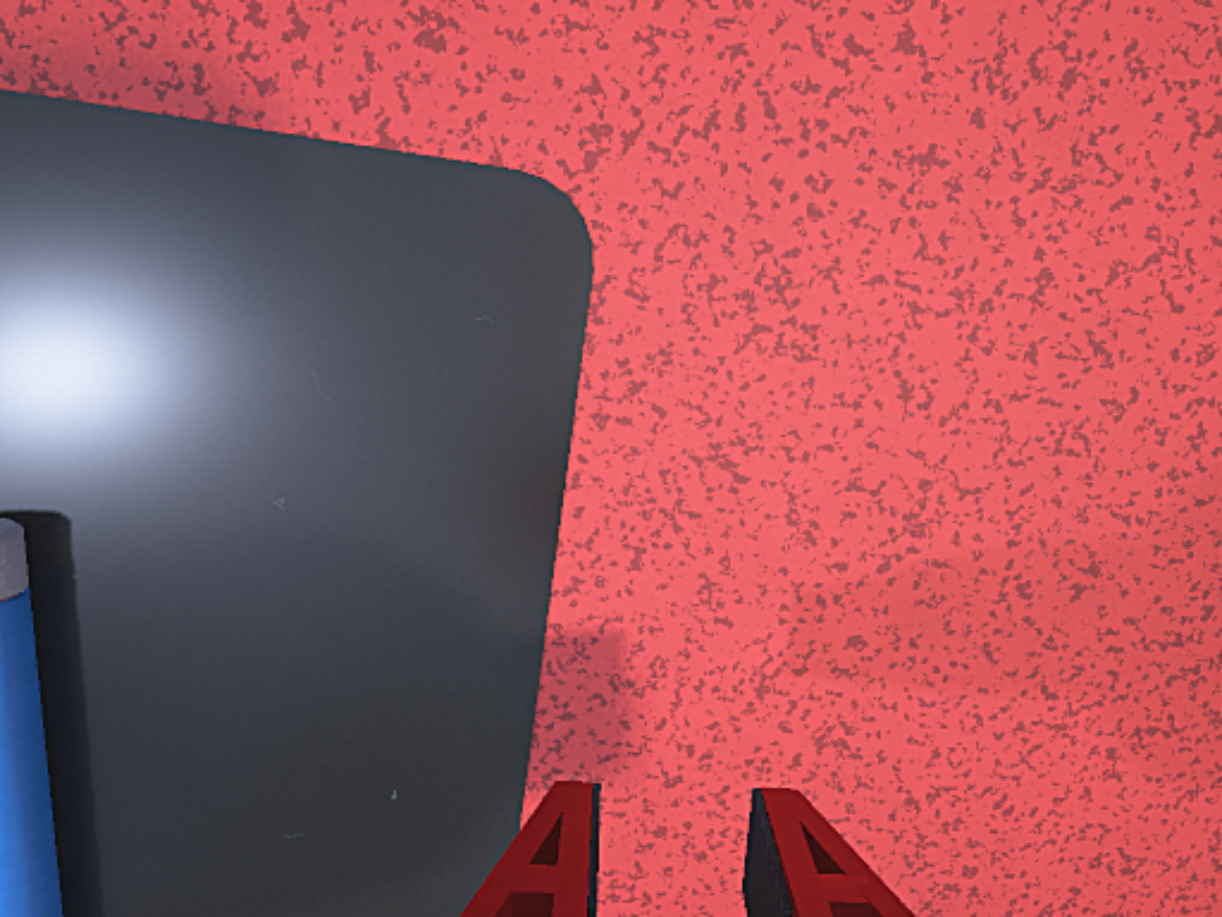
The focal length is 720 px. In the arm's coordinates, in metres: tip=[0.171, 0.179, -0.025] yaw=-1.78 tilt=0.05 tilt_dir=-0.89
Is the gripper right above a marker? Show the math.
Marker: pixel (22, 751)
Spot straight below the gripper: (646, 651)
Gap right in the picture ≈ -0.116 m
Gap up in the picture ≈ -0.017 m
Picture right, in the arm's axes = (cos(yaw), sin(yaw)) = (cos(-1.78), sin(-1.78)) = (-0.208, -0.978)
Picture up, in the arm's axes = (-sin(yaw), cos(yaw)) = (0.978, -0.208)
Move = gap right × picture right + gap up × picture up = -0.116 × (-0.208, -0.978) + (-0.017) × (0.978, -0.208) = (0.008, 0.117) m
New position = tip + move = (0.171, 0.179) + (0.008, 0.117) = (0.179, 0.296) m
Distance to move = √(0.008² + 0.117²) = 0.117 m
Lined up (within 0.02 m)? 0.117 ≥ 0.02, so no
